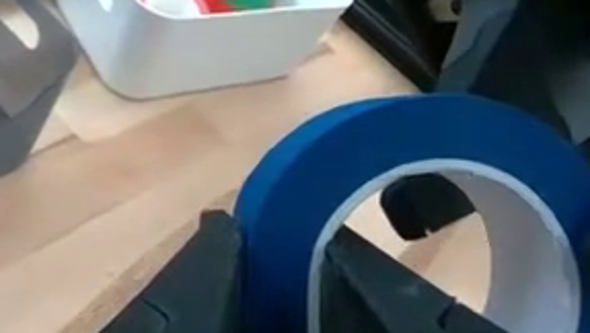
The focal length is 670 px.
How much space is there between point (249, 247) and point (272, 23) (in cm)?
42.4

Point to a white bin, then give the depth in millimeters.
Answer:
(171,44), 451 millimeters

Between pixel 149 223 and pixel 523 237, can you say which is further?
pixel 149 223

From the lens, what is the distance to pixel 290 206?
0.101 meters

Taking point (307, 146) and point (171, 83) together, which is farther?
point (171, 83)

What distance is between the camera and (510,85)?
0.556 ft

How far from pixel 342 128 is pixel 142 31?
0.360m

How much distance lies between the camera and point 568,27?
179mm

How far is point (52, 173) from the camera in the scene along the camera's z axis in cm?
40.0

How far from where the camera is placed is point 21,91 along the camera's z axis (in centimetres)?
41.5

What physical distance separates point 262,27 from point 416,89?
266mm

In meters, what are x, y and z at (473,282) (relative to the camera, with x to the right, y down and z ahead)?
(0.140, 0.092, 0.557)

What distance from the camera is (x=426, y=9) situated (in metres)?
0.203

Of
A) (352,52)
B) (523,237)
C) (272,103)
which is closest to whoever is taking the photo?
(523,237)

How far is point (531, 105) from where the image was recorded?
17.5cm

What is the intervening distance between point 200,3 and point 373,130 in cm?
49.1

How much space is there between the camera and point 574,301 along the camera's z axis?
0.390ft

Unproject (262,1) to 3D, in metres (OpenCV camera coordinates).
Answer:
(-0.031, -0.148, 0.587)
